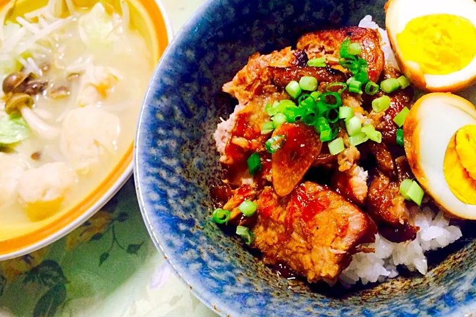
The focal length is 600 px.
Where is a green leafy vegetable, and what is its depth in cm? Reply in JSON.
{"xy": [7, 132], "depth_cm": 35.6}
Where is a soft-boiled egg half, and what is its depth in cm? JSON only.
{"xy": [457, 156], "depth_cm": 23.4}
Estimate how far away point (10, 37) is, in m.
0.37
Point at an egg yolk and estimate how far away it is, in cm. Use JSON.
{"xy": [439, 43], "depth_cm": 25.0}
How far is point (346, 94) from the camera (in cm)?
24.9
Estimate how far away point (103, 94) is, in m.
0.35
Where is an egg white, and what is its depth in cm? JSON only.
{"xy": [434, 148], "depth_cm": 23.2}
